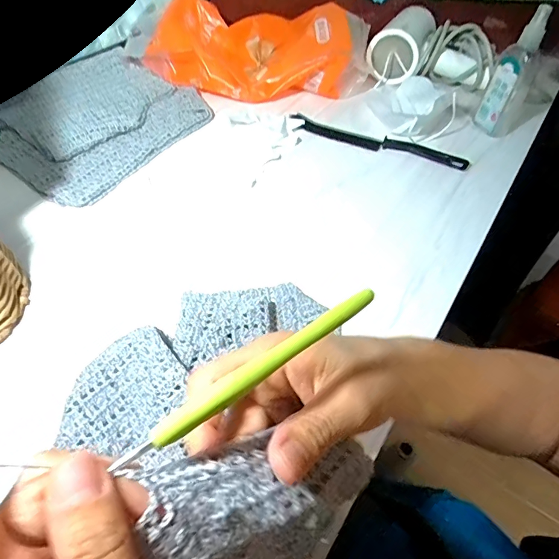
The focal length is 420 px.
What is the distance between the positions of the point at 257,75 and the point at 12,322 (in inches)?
18.25

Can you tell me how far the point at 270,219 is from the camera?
1.622 feet

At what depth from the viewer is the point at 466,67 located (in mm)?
597

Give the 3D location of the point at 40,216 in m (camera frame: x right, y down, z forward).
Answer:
(-0.243, -0.064, 0.423)

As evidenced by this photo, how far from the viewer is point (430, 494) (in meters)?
0.546

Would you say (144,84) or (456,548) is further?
(144,84)

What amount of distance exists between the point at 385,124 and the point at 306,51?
6.31 inches

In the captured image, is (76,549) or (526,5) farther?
(526,5)

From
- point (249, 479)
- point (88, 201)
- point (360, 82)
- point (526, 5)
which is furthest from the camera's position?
point (526, 5)

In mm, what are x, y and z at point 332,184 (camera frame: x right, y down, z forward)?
(64, -114, 509)

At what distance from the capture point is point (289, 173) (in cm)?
50.7

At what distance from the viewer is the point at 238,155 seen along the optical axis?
1.613 ft

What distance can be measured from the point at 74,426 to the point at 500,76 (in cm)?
58.6

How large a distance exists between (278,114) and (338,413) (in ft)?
1.531

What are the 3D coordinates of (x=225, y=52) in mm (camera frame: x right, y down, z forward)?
(-79, -333, 612)

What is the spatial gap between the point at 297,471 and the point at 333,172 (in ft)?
1.359

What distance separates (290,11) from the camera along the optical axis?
671mm

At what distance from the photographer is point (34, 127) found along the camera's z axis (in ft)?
1.618

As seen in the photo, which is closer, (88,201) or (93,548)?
(93,548)

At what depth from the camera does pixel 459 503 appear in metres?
0.547

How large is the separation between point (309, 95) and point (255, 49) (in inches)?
4.92

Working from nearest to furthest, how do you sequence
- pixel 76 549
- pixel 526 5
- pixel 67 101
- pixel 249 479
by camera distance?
pixel 76 549 < pixel 249 479 < pixel 67 101 < pixel 526 5

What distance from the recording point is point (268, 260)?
0.490 meters
